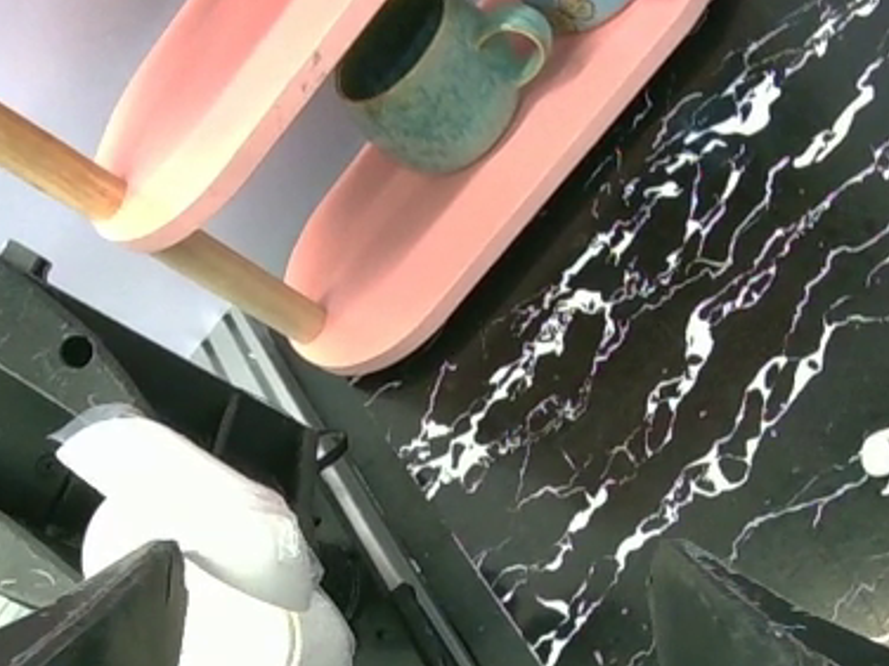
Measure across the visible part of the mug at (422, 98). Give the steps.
True size ≈ 9.9 cm
Edges: (392, 154), (473, 5)
Size in pixels = sqrt((473 - 392)^2 + (154 - 5)^2) = 170 px
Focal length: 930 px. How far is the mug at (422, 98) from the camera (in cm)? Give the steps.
Depth = focal length * true size / size in pixels = 930 * 9.9 / 170 = 54.2 cm
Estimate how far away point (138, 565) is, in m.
0.129
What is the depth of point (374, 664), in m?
0.532
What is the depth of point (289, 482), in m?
0.232
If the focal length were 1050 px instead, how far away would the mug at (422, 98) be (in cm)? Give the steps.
Depth = focal length * true size / size in pixels = 1050 * 9.9 / 170 = 61.1 cm
